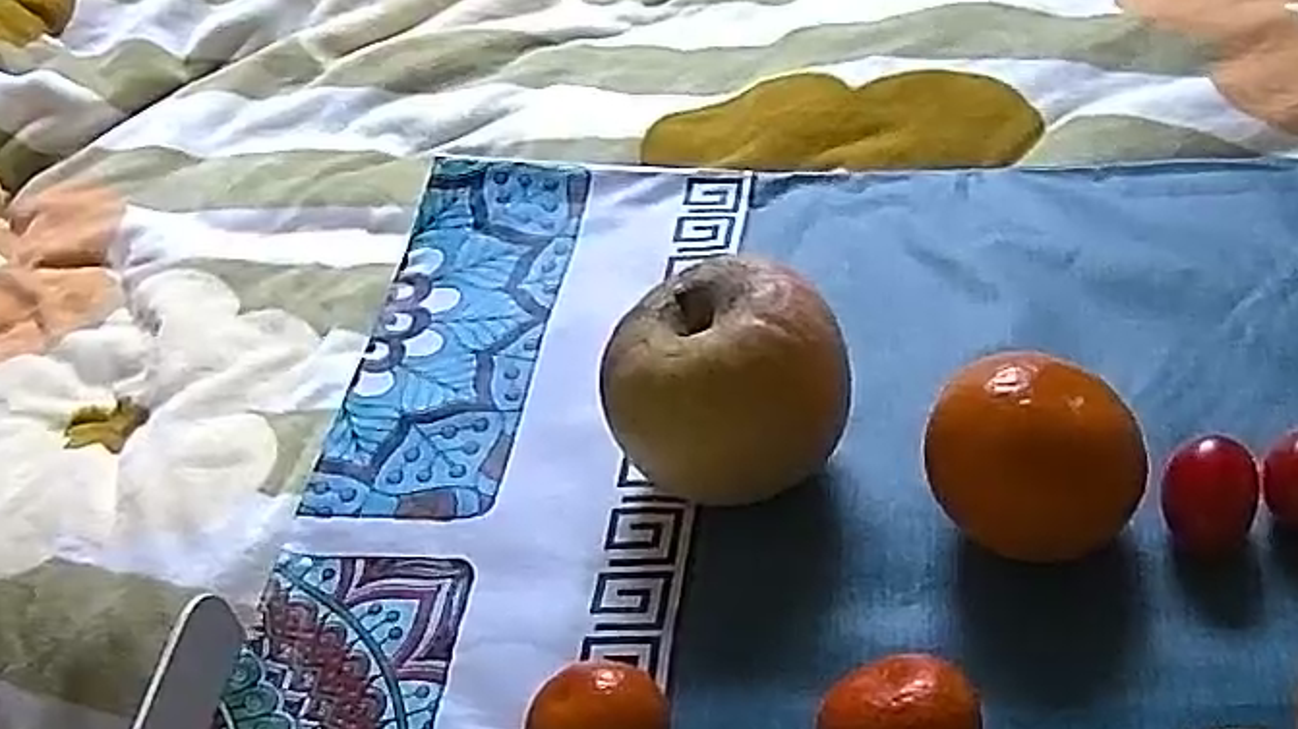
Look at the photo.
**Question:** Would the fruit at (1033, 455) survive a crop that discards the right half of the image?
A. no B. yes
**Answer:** A

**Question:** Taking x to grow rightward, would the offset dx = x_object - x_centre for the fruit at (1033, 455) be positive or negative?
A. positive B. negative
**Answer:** A

